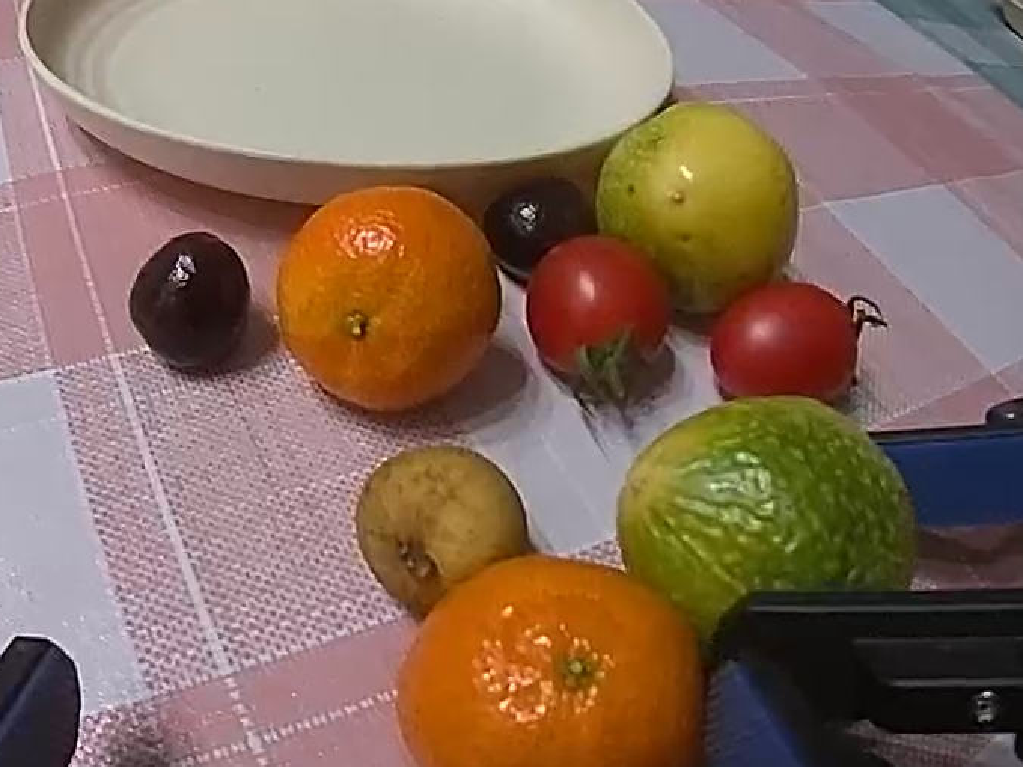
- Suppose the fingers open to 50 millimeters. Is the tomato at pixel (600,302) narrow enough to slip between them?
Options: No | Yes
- Yes
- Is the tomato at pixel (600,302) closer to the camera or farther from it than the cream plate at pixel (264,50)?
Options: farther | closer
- closer
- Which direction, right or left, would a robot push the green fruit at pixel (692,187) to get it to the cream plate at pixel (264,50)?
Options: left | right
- left
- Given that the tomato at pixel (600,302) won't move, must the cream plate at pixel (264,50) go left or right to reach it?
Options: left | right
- right
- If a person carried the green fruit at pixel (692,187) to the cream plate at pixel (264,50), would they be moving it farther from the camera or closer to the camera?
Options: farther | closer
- farther
